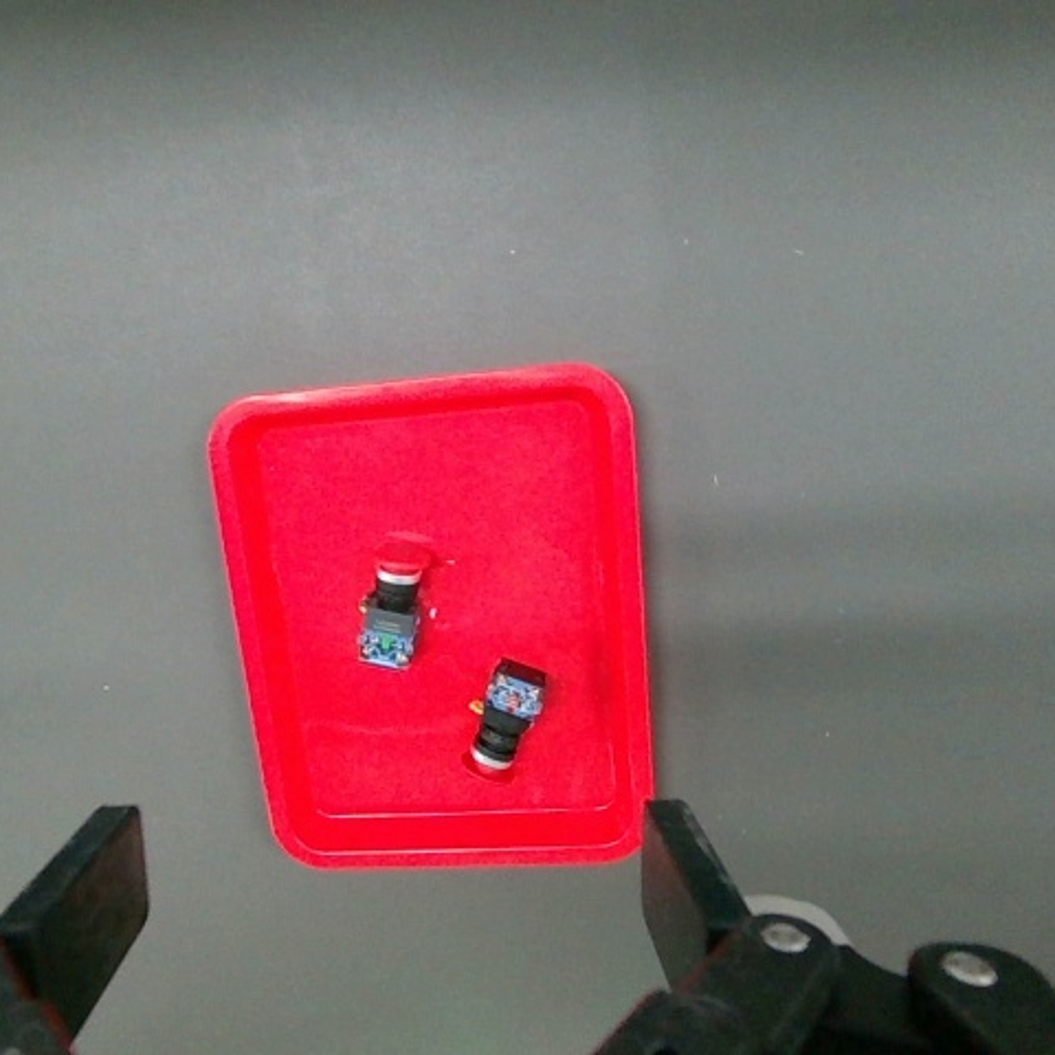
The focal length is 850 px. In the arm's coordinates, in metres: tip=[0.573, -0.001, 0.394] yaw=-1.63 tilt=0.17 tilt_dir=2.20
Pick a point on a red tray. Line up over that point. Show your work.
Red tray: at (504, 471)
Where the gripper would land: (516, 512)
Offset right in the image ≈ -0.007 m
Offset up in the image ≈ 0.027 m
Image right, in the arm's axes = (cos(yaw), sin(yaw)) = (cos(-1.63), sin(-1.63)) = (-0.059, -0.998)
Image up, in the arm's axes = (-sin(yaw), cos(yaw)) = (0.998, -0.059)
Move = offset right × image right + offset up × image up = -0.007 × (-0.059, -0.998) + 0.027 × (0.998, -0.059) = (0.027, 0.005) m
Goal = tip + move = (0.573, -0.001) + (0.027, 0.005) = (0.600, 0.004) m
Length of the move = √(0.027² + 0.005²) = 0.027 m
Already lined up (within 0.02 m)? 0.027 ≥ 0.02, so no
